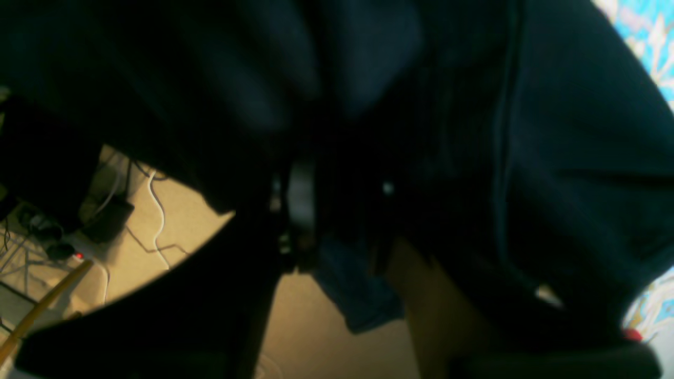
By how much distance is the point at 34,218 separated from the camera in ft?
2.661

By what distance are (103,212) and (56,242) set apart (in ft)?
0.467

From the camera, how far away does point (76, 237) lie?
0.901 metres

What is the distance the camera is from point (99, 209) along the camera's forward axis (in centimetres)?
93.2

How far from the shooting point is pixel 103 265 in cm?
103.3

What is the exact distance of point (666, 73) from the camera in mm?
125

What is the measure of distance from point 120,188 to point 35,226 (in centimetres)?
23.6

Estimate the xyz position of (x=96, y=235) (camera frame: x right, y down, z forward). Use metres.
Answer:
(-0.819, 0.154, 0.972)

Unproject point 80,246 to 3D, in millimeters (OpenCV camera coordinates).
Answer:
(-829, 180, 919)

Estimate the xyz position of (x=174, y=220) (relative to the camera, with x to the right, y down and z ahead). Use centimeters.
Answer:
(-54.4, 10.1, 96.0)

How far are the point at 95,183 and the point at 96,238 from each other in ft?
0.701

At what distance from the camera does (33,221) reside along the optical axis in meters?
0.817

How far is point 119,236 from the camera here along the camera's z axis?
0.987m

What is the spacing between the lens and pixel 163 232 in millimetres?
982

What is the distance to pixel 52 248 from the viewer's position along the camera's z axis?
86.7cm
